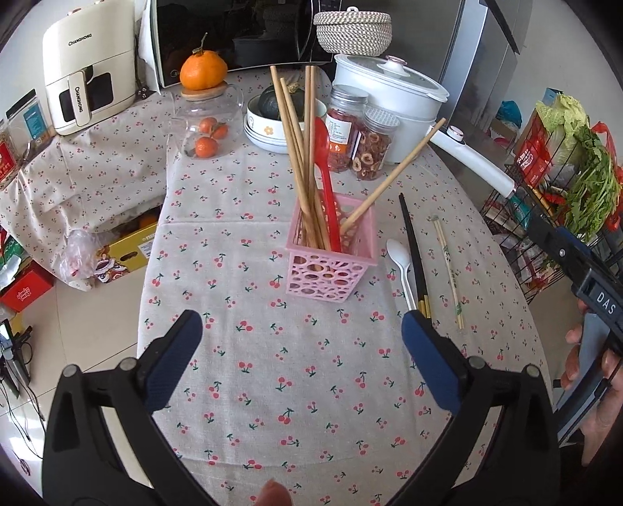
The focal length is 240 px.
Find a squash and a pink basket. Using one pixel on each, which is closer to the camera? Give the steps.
Squash: at (267, 104), depth ~ 36.4 cm
Pink basket: at (321, 274), depth ~ 22.1 cm
Comparison: 22.1 < 36.4
Answer: pink basket
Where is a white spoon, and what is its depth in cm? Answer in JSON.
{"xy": [399, 253], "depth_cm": 30.1}
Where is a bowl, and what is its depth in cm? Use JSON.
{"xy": [264, 127], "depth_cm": 36.5}
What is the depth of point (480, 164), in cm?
33.4
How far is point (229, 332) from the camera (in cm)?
23.5
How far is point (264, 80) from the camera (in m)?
0.51
